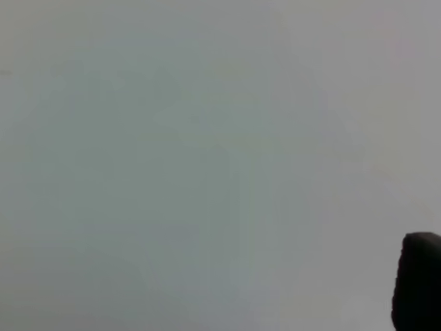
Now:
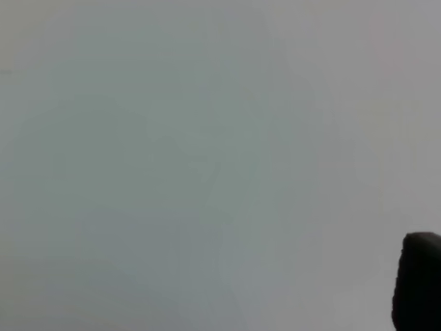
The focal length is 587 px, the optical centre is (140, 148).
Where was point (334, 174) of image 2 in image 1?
[335, 174]
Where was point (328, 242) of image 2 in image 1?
[329, 242]
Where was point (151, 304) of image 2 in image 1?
[151, 304]
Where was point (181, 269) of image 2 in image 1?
[182, 269]
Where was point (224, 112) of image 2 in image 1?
[225, 112]
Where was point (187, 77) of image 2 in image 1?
[188, 77]
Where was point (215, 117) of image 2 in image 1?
[216, 116]
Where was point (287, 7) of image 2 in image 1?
[288, 7]
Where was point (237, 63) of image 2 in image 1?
[238, 62]
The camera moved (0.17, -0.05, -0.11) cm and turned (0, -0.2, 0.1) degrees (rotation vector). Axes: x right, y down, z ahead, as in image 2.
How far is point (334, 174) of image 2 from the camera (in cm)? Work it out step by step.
Same point in image 1: (335, 174)
Lens distortion: small
Corrected for the turn = (335, 174) rotated by (0, 0.2, -0.1) degrees = (337, 174)
Shift in x = 337 - 334 = 3 px, too small to triangulate
Estimated depth: about 40.9 cm
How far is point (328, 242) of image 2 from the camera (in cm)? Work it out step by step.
Same point in image 1: (329, 242)
Lens distortion: small
Corrected for the turn = (329, 242) rotated by (0, 0.2, -0.1) degrees = (331, 242)
Shift in x = 331 - 328 = 3 px, too small to triangulate
Estimated depth: about 38.2 cm
